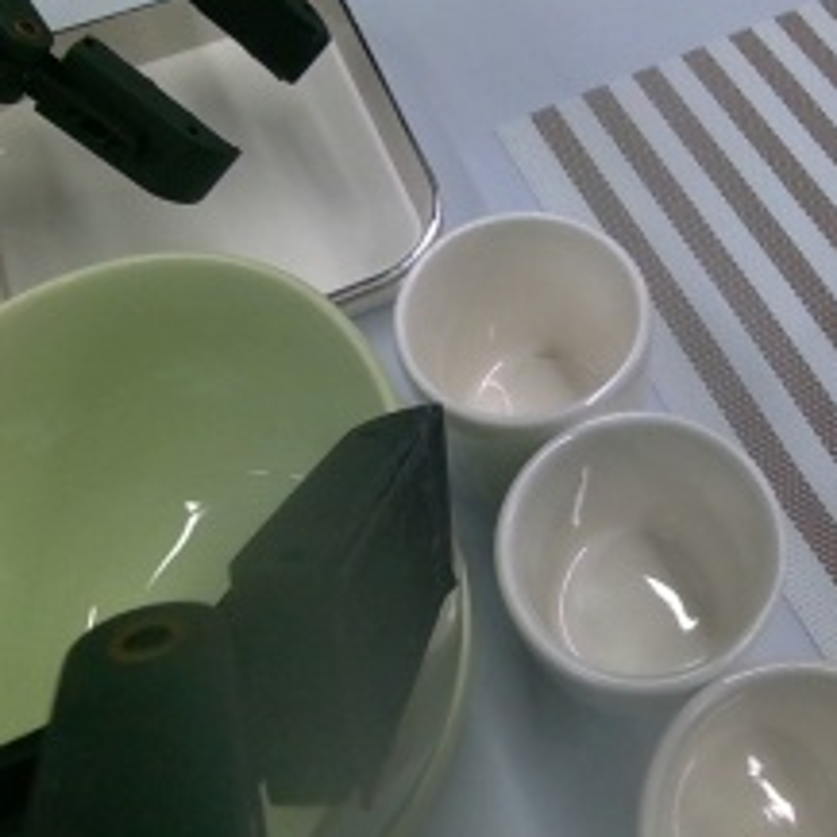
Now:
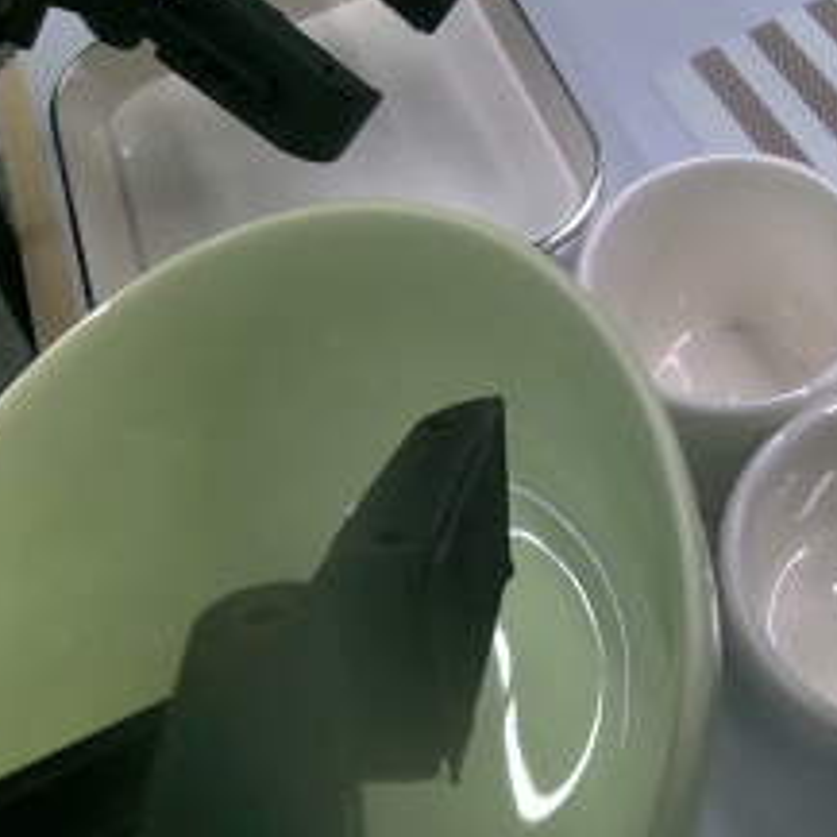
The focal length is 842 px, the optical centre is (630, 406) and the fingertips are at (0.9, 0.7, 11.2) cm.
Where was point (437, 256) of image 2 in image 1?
[258, 296]
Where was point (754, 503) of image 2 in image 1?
[527, 505]
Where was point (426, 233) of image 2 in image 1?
[254, 284]
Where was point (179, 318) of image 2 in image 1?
[36, 336]
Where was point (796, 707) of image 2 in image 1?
[573, 681]
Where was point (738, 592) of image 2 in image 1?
[511, 584]
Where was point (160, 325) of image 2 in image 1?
[21, 347]
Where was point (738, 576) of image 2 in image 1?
[511, 570]
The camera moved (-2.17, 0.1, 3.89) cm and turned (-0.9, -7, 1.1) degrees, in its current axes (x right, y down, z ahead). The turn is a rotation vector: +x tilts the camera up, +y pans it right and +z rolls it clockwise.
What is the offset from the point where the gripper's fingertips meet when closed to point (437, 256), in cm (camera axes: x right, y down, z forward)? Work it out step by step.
In image 1: (258, 296)
Lens distortion: small
Without the rotation = (258, 296) rotated by (0.9, 7, -1.1) degrees = (373, 294)
Shift in x = 373 - 437 = -64 px
Pixels from centre = 373 - 630 = -257 px
Depth = (focal length * move right - pixels from centre * move ahead) / shift = (842 * (-2.17) - (-257) * 3.89) / (-64) = (-1827.14 - (-999.73)) / (-64) = -827.41 / (-64) = 12.9 cm
Right of the camera = (x - centre x) * depth / focal length = (437 - 630) * 12.9 / 842 = -3.0 cm
Down from the camera = (y - centre y) * depth / focal length = (256 - 406) * 12.9 / 842 = -2.3 cm
From the fingertips = (right, down, depth) - fingertips = (-3.0, -2.3, 12.9) - (0.9, 0.7, 11.2) = (-3.9, -3.0, 1.7) cm
Between the fingers? no
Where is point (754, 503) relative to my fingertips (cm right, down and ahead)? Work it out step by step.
In image 1: (527, 505)
Lens distortion: small
Without the rotation = (527, 505) rotated by (0.9, 7, -1.1) degrees = (632, 492)
Shift in x = 632 - 754 = -122 px
Pixels from centre = 632 - 630 = 2 px
Depth = (focal length * move right - pixels from centre * move ahead) / shift = (842 * (-2.17) - 2 * 3.89) / (-122) = (-1827.14 - 7.78) / (-122) = -1834.92 / (-122) = 15.0 cm
Right of the camera = (x - centre x) * depth / focal length = (754 - 630) * 15.0 / 842 = 2.2 cm
Down from the camera = (y - centre y) * depth / focal length = (503 - 406) * 15.0 / 842 = 1.7 cm
From the fingertips = (right, down, depth) - fingertips = (2.2, 1.7, 15.0) - (0.9, 0.7, 11.2) = (1.3, 1.0, 3.8) cm
Between the fingers? no
